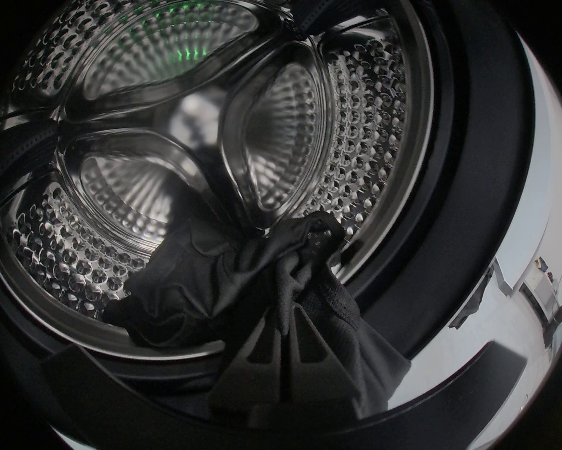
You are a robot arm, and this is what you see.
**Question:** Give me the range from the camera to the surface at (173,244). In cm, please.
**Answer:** Looking through the camera, the surface at (173,244) is about 16.2cm away.

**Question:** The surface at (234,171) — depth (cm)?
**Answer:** As far as I can tell, the surface at (234,171) is 23.5cm from the camera.

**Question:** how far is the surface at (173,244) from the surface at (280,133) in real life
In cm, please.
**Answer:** Measured point to point, the surface at (280,133) and the surface at (173,244) are 25.4cm apart.

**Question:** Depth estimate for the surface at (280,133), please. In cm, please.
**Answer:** The surface at (280,133) sits 25.9cm from the camera.

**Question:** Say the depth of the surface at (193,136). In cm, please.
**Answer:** The surface at (193,136) sits 17.6cm from the camera.

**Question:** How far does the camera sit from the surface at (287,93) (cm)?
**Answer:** The range from the camera to the surface at (287,93) is 22.1cm.

